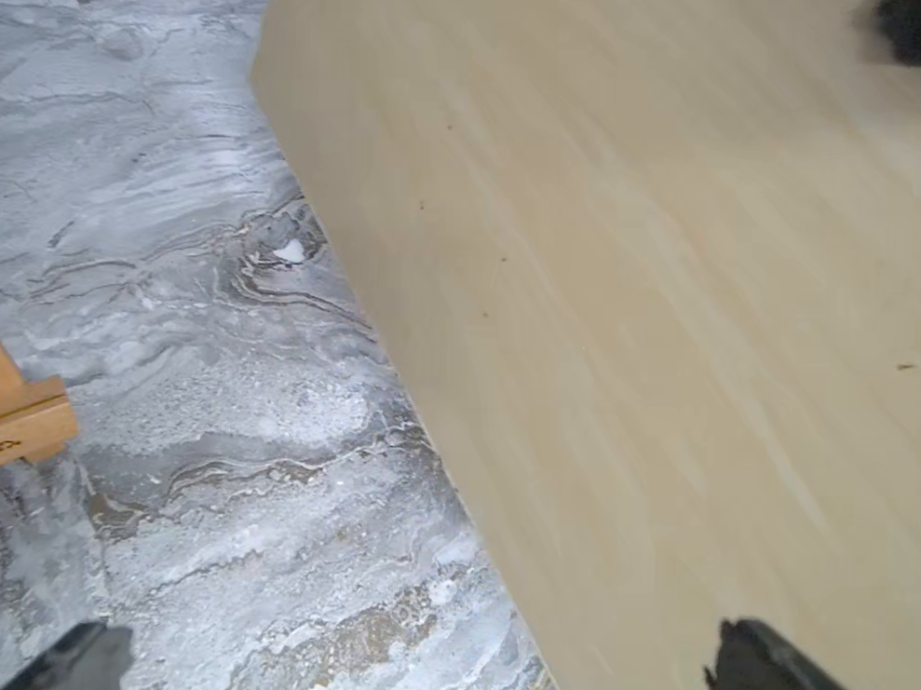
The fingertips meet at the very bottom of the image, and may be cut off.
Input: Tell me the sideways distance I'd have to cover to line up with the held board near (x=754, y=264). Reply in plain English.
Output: Taken left-right from the claw, the held board near (x=754, y=264) is located 3.9 in right.
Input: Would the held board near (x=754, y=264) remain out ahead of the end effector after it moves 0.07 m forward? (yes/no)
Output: yes
